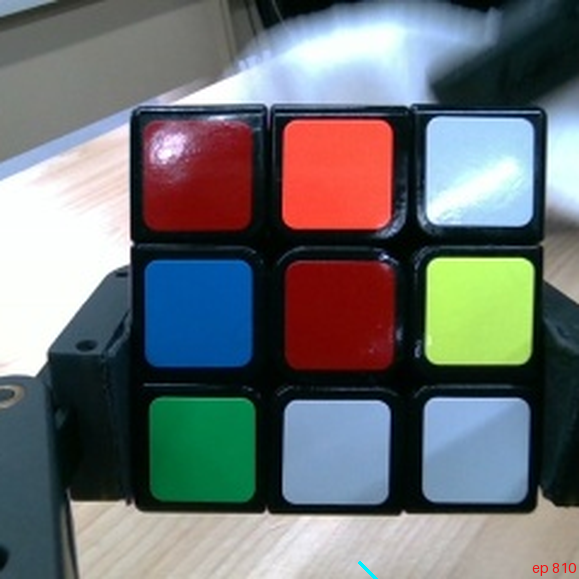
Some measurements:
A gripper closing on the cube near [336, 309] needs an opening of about 1.7 cm.
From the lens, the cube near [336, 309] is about 8.0 cm away.
